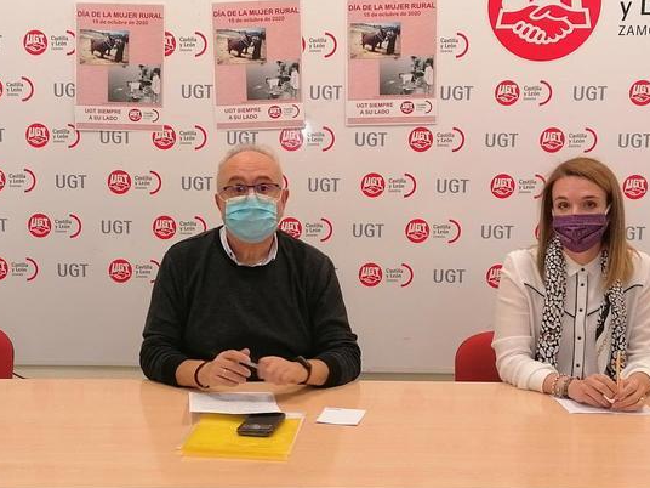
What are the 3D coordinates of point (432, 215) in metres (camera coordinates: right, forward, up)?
(0.41, 3.42, 0.11)

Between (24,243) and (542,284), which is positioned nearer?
(542,284)

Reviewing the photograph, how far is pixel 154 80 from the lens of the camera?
10.9 feet

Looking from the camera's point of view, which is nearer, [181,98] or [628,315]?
[628,315]

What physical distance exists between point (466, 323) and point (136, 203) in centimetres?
140

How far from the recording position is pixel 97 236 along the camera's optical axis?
3352mm

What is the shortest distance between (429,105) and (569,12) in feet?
2.02

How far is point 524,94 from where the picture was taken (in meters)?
3.39

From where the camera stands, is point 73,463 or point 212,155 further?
point 212,155

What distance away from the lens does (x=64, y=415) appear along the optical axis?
1.95 m

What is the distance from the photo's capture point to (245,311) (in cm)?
240

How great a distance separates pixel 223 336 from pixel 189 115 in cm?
124

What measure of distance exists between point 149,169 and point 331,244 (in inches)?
30.6

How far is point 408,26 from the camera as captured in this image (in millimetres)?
3342

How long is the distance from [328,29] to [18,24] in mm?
1190

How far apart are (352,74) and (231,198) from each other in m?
1.20

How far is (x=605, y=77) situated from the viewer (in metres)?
3.40

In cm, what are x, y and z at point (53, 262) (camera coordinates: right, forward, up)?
(-109, 335, -7)

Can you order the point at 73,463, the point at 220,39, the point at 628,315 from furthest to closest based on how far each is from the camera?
the point at 220,39 > the point at 628,315 > the point at 73,463

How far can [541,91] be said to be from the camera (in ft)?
11.1

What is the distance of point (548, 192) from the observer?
96.8 inches

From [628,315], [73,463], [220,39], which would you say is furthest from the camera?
[220,39]

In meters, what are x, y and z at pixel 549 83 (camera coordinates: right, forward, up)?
(0.85, 3.39, 0.61)
